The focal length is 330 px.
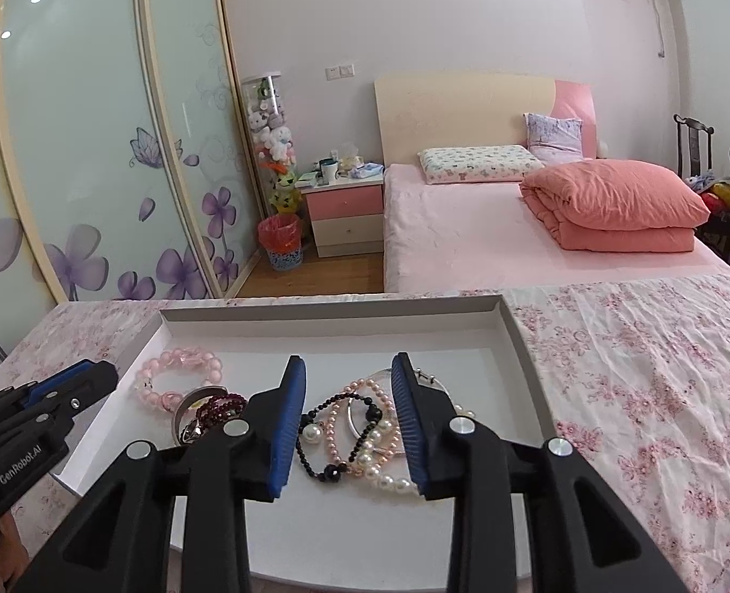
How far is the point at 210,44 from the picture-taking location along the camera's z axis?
1371mm

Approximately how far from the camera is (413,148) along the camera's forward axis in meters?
1.847

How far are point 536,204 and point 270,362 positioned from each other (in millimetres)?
1275

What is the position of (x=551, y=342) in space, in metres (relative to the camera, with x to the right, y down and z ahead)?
(0.155, 0.040, 0.243)

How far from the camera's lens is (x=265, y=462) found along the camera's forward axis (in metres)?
0.070

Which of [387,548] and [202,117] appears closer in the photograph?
[387,548]

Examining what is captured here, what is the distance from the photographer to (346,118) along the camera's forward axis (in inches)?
72.74

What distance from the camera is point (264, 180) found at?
1987mm

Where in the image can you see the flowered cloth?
[644,388]

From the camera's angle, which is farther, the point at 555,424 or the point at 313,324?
the point at 313,324

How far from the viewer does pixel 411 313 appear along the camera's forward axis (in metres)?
0.266

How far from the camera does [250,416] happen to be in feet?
0.280

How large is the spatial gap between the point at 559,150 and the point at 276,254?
182.3 cm

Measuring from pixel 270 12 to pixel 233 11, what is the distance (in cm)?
27.5

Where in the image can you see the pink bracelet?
(179, 378)

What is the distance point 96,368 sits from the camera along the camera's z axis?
5.27 inches

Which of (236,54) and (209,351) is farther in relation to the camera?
(236,54)

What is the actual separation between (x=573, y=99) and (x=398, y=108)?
3.877ft

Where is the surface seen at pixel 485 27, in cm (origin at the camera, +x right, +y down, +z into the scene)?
(76.8, -162.4, 142.8)
